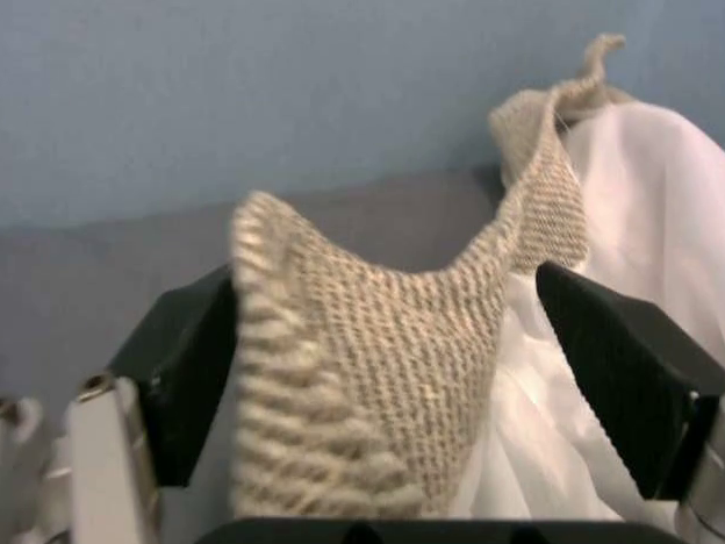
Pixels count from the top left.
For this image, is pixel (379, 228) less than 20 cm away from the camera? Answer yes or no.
no
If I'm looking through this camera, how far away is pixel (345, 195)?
46.6 cm
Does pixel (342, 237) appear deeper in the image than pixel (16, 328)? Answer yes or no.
yes
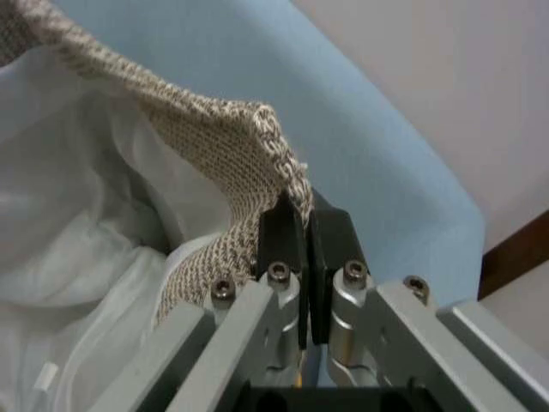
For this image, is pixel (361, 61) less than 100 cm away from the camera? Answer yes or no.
yes
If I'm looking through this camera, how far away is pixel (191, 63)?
55.8 cm
